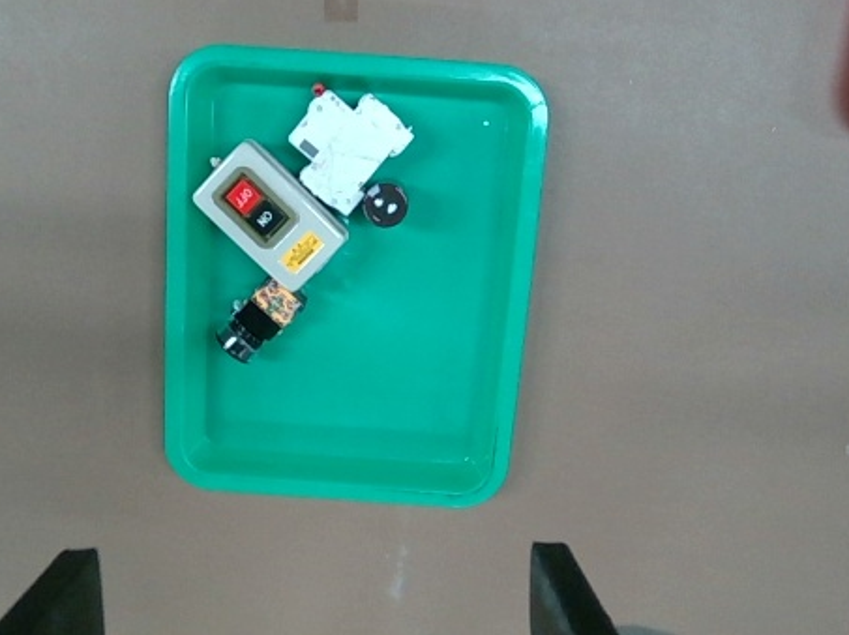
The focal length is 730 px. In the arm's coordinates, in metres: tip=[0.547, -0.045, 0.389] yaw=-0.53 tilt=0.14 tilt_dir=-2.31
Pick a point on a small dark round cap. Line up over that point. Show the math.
Small dark round cap: at (387, 203)
Going straight down, the gripper lands at: (367, 249)
Gap right in the image ≈ 0.016 m
Gap up in the image ≈ 0.040 m
Image right, in the arm's axes = (cos(yaw), sin(yaw)) = (cos(-0.53), sin(-0.53)) = (0.863, -0.506)
Image up, in the arm's axes = (-sin(yaw), cos(yaw)) = (0.506, 0.863)
Move = gap right × image right + gap up × image up = 0.016 × (0.863, -0.506) + 0.040 × (0.506, 0.863) = (0.034, 0.026) m
Goal = tip + move = (0.547, -0.045) + (0.034, 0.026) = (0.581, -0.019) m
Distance to move = √(0.034² + 0.026²) = 0.043 m
Already lined up (within 0.02 m)? 0.043 ≥ 0.02, so no
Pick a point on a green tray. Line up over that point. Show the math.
Green tray: at (383, 399)
Going straight down, the gripper lands at: (367, 249)
Gap right in the image ≈ 0.012 m
Gap up in the image ≈ -0.121 m
Image right, in the arm's axes = (cos(yaw), sin(yaw)) = (cos(-0.53), sin(-0.53)) = (0.863, -0.506)
Image up, in the arm's axes = (-sin(yaw), cos(yaw)) = (0.506, 0.863)
Move = gap right × image right + gap up × image up = 0.012 × (0.863, -0.506) + (-0.121) × (0.506, 0.863) = (-0.051, -0.110) m
Goal = tip + move = (0.547, -0.045) + (-0.051, -0.110) = (0.496, -0.155) m
Distance to move = √((-0.051)² + (-0.110)²) = 0.121 m
Already lined up (within 0.02 m)? 0.121 ≥ 0.02, so no
